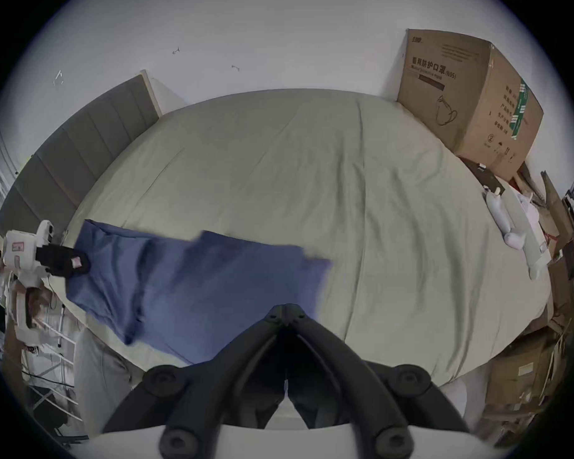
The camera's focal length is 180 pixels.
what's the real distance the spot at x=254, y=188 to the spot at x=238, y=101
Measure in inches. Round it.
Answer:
Somewhere around 26 inches.
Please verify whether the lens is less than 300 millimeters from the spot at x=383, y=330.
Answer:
yes
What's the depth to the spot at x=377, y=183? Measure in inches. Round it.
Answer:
About 12 inches from the camera.
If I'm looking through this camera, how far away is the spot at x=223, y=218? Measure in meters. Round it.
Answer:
0.27 meters, roughly.
